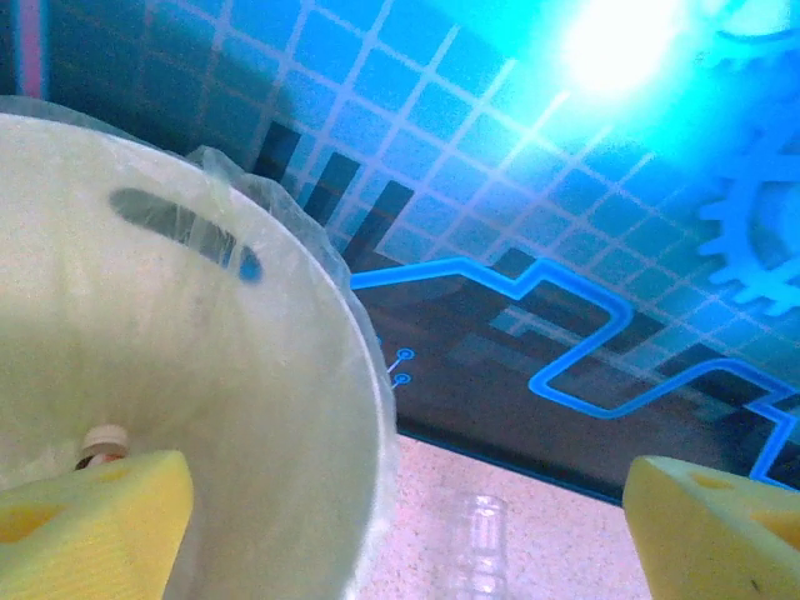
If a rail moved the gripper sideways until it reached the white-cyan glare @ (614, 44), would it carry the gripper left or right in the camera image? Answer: right
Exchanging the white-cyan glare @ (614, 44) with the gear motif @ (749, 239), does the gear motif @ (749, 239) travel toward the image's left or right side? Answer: left
